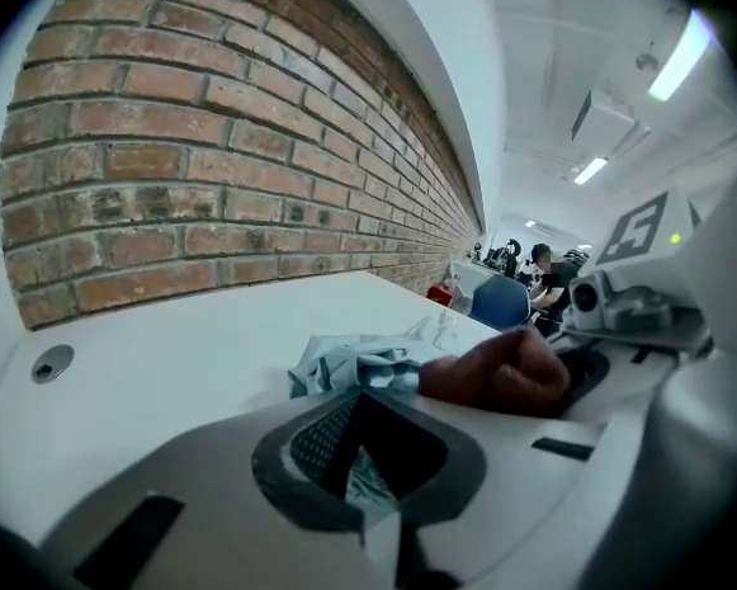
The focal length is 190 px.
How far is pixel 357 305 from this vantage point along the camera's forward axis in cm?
44.2

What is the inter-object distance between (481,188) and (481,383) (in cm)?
166.6

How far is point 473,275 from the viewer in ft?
5.42

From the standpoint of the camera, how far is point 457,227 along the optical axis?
1498mm

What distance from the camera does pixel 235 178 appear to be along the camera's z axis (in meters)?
0.21

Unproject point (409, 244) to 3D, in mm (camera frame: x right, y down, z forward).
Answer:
(178, -221, 811)

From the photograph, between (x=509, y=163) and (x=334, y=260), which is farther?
(x=509, y=163)

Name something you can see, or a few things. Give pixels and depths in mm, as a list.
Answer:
- red brick wall (208, 154): 164 mm

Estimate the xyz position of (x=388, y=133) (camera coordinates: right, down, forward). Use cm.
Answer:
(5.8, -42.4, 41.2)

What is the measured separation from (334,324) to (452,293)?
4.657 feet

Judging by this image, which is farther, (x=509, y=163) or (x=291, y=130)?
(x=509, y=163)

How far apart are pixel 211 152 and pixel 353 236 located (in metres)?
0.36

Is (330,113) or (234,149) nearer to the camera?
(234,149)

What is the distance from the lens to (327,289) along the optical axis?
0.47 metres

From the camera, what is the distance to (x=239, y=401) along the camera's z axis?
171 mm

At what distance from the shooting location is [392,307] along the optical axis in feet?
1.59

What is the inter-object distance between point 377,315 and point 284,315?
19.7cm

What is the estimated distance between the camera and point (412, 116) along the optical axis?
45.1 centimetres
